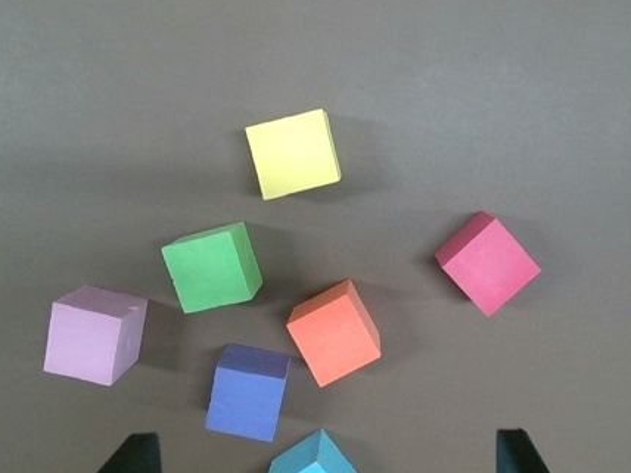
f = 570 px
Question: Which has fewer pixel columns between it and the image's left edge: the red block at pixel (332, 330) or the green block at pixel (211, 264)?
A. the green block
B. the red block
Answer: A. the green block

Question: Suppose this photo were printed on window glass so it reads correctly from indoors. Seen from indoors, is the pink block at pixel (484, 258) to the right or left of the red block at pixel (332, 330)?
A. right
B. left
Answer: A. right

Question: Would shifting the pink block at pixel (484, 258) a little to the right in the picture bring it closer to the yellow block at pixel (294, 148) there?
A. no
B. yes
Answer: A. no

